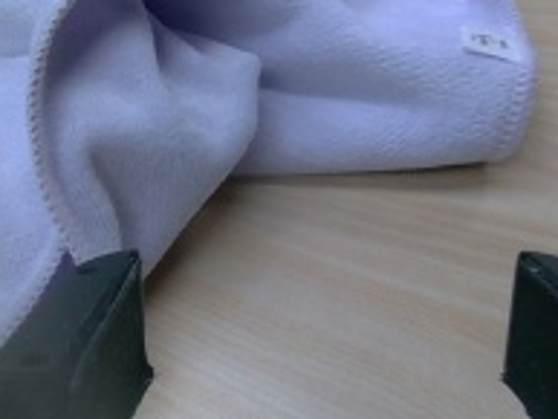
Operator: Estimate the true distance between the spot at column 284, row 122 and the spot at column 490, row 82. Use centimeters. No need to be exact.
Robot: 7 centimeters
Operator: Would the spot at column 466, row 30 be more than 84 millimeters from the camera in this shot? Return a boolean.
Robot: true
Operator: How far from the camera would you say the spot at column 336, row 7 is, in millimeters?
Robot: 209 millimeters
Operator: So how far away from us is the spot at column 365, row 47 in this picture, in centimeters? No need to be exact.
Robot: 21 centimeters
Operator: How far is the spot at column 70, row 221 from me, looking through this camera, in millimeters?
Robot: 172 millimeters
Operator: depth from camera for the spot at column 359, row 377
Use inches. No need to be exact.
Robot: 7 inches
